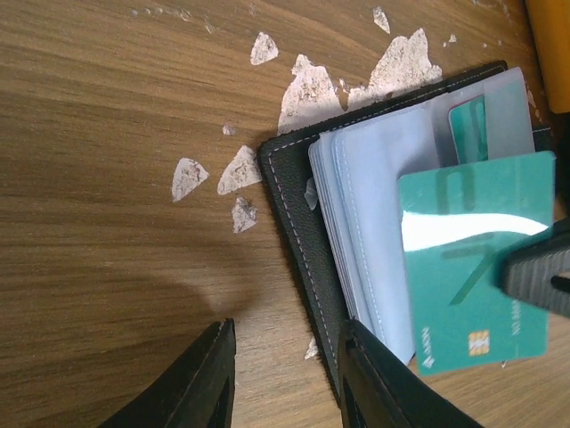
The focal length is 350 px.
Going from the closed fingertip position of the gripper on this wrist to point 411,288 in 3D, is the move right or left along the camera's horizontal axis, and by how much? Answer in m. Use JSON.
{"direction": "right", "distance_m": 0.048}

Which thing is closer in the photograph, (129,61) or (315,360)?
(129,61)

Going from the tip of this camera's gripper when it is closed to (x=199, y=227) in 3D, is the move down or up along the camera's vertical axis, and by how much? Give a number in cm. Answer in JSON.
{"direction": "up", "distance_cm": 3.1}

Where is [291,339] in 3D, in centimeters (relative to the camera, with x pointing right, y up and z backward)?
(0.3, -4.1, -11.8)

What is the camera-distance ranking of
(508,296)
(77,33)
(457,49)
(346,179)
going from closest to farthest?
(77,33)
(346,179)
(508,296)
(457,49)

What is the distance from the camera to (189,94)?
0.096 meters

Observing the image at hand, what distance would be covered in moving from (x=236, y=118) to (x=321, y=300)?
0.212 feet

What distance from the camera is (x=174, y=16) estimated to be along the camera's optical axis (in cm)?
9.3

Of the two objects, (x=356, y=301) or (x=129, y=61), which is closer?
(x=129, y=61)

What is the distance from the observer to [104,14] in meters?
0.084

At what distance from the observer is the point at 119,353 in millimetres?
89

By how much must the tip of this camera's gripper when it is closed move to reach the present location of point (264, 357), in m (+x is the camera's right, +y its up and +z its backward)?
(-0.007, -0.011, -0.017)

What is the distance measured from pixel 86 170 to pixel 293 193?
0.057m

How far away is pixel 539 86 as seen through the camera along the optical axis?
0.207 meters

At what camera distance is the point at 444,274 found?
0.134 m

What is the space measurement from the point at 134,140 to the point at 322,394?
10.6 centimetres

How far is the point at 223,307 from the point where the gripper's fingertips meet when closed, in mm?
22

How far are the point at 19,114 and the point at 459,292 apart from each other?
0.149 m

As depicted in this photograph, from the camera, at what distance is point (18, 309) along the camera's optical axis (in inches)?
3.05

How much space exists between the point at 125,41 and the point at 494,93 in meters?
0.147

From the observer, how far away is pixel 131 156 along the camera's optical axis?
0.089m

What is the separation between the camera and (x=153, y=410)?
0.178 ft

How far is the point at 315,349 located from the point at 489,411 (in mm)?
137

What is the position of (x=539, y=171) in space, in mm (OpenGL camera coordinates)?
(90, 16, -121)

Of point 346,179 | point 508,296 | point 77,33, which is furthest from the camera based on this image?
point 508,296

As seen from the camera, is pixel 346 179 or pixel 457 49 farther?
pixel 457 49

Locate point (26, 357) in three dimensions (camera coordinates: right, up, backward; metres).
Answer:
(-0.058, -0.032, -0.079)
